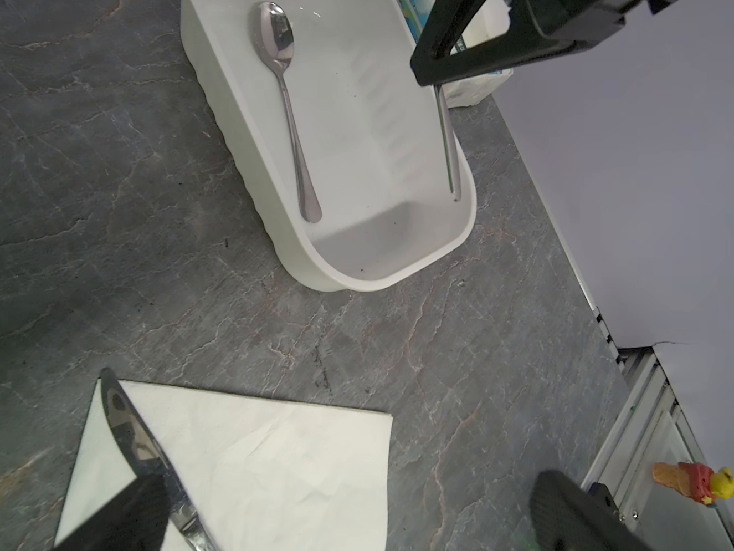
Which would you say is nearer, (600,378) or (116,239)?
(116,239)

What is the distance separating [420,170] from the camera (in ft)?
1.104

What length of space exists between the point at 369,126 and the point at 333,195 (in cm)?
8.0

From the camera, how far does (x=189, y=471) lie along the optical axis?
0.208 m

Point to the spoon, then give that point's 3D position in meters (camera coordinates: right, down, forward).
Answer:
[289, 106], at (-0.063, -0.127, 0.300)

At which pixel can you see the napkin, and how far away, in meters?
(292,475), 0.241 meters

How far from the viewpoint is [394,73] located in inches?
12.56

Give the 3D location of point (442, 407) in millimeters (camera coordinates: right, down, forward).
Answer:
(64, 106, 324)

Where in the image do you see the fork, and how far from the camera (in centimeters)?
(447, 140), 30.0 centimeters

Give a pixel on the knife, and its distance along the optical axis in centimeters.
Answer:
(143, 451), 19.8 centimeters

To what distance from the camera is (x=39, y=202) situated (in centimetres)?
19.9

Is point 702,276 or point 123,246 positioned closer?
point 123,246

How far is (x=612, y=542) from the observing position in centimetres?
6.7

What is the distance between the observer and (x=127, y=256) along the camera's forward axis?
0.713 ft

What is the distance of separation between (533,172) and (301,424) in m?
0.435

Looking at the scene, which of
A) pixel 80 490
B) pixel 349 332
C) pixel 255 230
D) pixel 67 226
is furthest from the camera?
pixel 349 332

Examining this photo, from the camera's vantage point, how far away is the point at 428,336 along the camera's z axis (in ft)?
1.089

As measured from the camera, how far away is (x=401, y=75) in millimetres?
314

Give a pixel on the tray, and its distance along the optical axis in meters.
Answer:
(263, 187), 0.227 meters

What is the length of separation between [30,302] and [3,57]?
137 mm

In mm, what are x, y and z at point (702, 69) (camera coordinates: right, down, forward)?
(327, -189, 393)

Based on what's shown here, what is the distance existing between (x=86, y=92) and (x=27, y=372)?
0.161 meters
